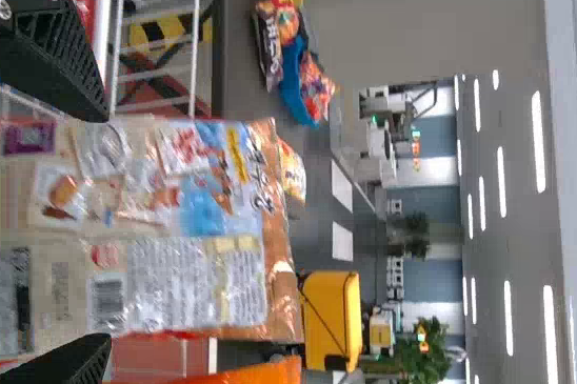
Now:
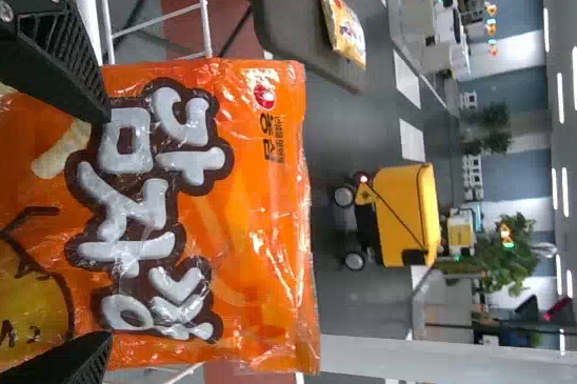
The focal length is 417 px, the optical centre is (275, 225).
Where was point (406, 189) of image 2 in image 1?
[333, 296]
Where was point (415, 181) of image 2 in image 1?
[342, 289]
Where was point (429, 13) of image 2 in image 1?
[364, 130]
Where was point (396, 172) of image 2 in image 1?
[325, 278]
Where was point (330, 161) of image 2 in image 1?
hidden
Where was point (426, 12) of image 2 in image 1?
[362, 129]
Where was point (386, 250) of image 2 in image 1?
[311, 353]
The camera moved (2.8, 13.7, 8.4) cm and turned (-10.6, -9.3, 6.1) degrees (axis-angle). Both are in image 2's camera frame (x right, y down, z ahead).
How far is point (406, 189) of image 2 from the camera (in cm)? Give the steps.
Match in image 1: (333, 296)
Lens distortion: small
With the camera's turn undone = (333, 296) rotated by (10.6, 9.3, -6.1) degrees = (406, 209)
Disparity in y = 209 - 189 = 20 px
Pixels from centre = 209 - 225 = -16 px
Depth = (focal length * move down - pixels from centre * move ahead) / disparity = (417 * 13.7 - (-16) * 8.4) / 20 = (5712.9 - (-134.4)) / 20 = 5847.3 / 20 = 292.4 cm
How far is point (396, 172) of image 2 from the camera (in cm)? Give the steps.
Match in image 1: (325, 278)
Lens distortion: small
With the camera's turn undone = (325, 278) rotated by (10.6, 9.3, -6.1) degrees = (397, 192)
Disparity in y = 192 - 172 = 20 px
Pixels from centre = 192 - 225 = -33 px
Depth = (focal length * move down - pixels from centre * move ahead) / disparity = (417 * 13.7 - (-33) * 8.4) / 20 = (5712.9 - (-277.2)) / 20 = 5990.1 / 20 = 299.5 cm
